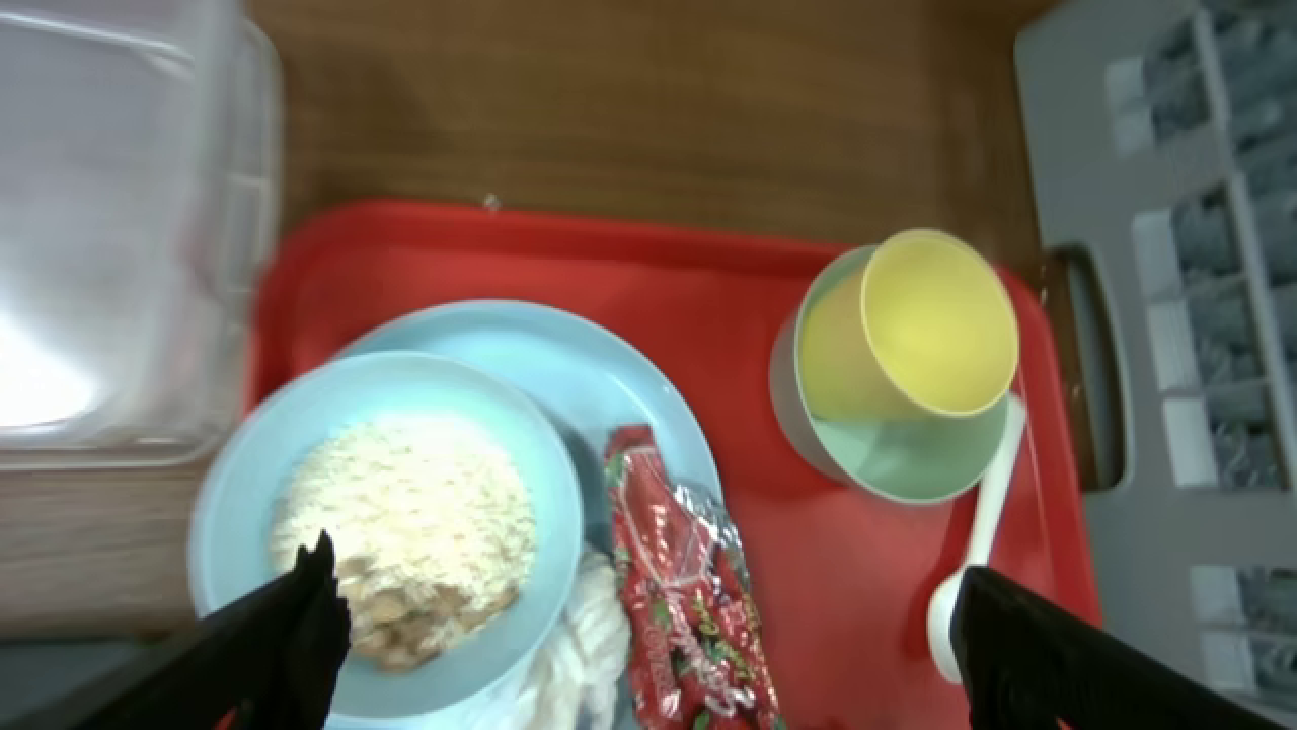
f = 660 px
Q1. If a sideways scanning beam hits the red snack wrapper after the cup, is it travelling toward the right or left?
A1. Left.

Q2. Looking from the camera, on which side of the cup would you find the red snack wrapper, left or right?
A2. Left.

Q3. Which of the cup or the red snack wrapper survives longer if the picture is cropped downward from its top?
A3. The red snack wrapper.

